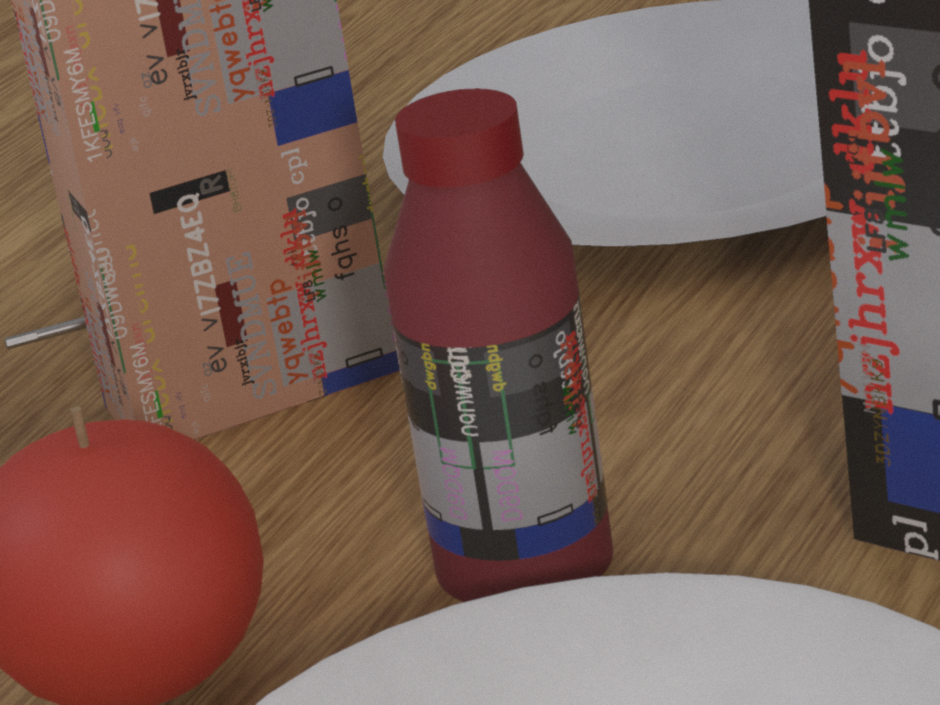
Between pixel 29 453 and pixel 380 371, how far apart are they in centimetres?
17.4

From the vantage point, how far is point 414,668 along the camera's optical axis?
626 mm

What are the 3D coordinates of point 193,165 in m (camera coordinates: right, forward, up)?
(-0.079, 0.749, 0.053)

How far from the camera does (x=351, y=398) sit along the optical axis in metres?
0.793

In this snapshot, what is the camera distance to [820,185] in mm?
861

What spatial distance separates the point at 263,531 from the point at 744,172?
0.244 metres

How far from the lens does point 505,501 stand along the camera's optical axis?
66.3cm

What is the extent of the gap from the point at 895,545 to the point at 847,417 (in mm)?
37

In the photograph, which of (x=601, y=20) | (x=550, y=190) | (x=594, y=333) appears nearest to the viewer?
(x=594, y=333)

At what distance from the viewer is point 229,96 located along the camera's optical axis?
745mm

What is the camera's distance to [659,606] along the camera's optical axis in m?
0.632

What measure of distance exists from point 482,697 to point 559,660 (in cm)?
2.1

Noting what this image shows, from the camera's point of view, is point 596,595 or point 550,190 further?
point 550,190

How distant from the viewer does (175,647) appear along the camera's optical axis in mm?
631

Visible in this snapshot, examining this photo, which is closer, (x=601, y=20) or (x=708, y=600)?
(x=708, y=600)

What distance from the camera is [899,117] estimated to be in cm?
61.5

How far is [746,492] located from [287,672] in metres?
0.136

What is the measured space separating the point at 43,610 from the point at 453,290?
0.407 ft

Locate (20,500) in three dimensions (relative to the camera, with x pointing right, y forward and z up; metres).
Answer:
(-0.108, 0.632, -0.036)

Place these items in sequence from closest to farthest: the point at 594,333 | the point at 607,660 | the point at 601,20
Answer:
the point at 607,660, the point at 594,333, the point at 601,20

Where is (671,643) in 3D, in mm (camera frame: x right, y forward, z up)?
(48, 626, -69)

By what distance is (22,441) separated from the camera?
0.798 metres

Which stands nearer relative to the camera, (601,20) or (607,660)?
(607,660)
